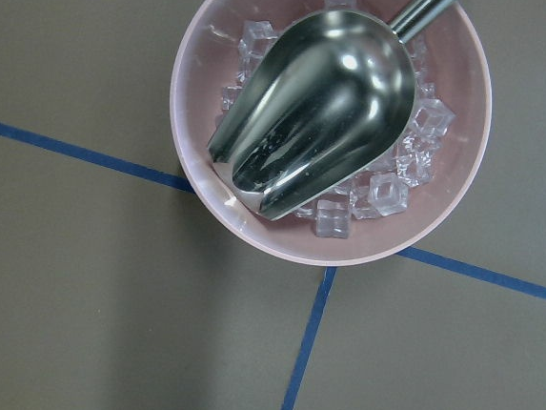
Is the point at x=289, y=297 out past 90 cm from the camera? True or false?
False
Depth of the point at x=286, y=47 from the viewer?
~28.0 cm
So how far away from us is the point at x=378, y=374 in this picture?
~38.1 cm
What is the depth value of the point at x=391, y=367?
~38.0 cm
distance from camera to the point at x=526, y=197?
~37.0 cm
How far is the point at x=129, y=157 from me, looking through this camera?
~37.4 cm
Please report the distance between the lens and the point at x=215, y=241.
~37.7 cm
